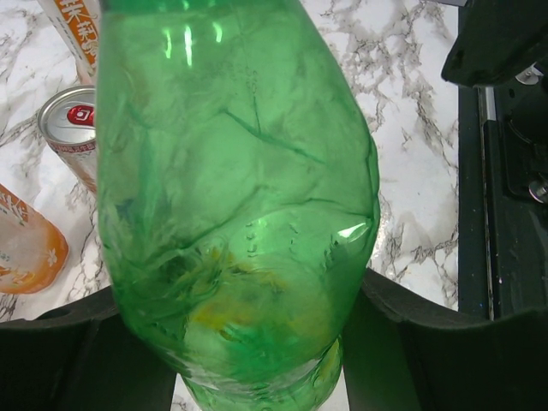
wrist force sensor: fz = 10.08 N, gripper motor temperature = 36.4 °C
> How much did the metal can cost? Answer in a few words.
Can't tell from the photo.
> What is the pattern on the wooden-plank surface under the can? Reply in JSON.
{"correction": "the surface is not wooden planks; it looks like marble", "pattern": "grey veins on white"}
> Depth estimate for the translucent green plastic bottle located at x=240, y=214, please.
7.5cm
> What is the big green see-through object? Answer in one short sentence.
It is a crumpled plastic bottle.
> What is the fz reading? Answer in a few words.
10.08 N
> Estimate how far from the lens the spot at x=473, y=224 is.
34.2cm
